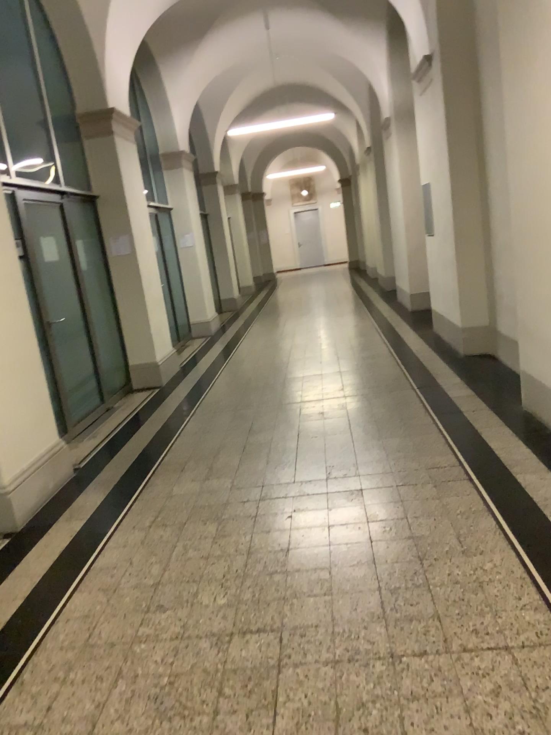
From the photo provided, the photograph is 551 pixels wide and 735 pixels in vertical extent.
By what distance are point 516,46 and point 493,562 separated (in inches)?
122

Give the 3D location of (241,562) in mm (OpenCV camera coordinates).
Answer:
(-157, 965, 2900)

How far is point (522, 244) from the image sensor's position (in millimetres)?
4078

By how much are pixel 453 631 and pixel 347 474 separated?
5.17 feet

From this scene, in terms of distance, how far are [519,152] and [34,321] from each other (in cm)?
341

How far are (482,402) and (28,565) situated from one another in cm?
331

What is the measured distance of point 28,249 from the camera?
4.35 m

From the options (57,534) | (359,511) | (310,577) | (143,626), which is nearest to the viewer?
(143,626)

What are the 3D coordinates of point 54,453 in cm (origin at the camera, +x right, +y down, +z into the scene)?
(-151, 65, 419)

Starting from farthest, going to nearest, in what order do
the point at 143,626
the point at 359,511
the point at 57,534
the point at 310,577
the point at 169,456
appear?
the point at 169,456
the point at 57,534
the point at 359,511
the point at 310,577
the point at 143,626

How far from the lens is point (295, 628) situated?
2359mm

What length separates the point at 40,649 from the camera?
2.44m

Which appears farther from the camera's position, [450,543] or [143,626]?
[450,543]

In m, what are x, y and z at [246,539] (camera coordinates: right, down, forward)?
(-0.14, 0.92, 3.12)

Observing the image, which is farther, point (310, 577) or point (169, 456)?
point (169, 456)

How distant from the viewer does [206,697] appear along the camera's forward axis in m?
2.07

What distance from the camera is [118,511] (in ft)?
12.1

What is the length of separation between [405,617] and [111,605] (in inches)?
49.9

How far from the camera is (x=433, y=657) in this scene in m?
2.11

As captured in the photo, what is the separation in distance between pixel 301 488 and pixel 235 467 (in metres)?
0.64

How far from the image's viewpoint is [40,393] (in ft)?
13.6

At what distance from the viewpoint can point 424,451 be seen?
3939 millimetres

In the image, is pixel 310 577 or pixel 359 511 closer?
pixel 310 577
